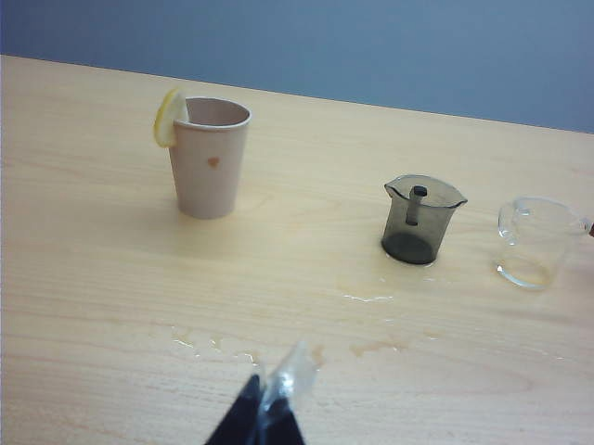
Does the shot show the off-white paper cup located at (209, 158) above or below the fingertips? Above.
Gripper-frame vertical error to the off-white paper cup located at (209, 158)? 1.6 in down.
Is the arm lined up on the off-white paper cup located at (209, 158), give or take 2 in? No.
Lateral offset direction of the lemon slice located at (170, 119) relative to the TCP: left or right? Left.
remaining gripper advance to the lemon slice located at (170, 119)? Approx. 10.0 in.
